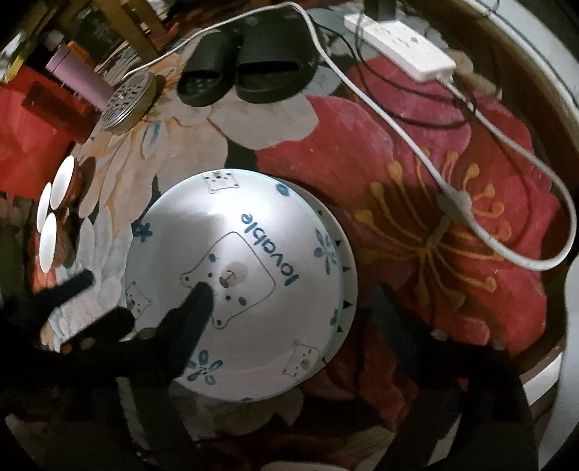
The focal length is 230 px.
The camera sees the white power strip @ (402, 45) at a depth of 20.9 centimetres.
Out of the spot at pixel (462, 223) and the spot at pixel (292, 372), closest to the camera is the spot at pixel (292, 372).
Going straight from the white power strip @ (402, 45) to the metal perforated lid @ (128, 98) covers 44.6 centimetres.
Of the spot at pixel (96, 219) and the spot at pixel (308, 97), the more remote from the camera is the spot at pixel (96, 219).
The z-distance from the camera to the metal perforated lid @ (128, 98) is 27.6 centimetres.
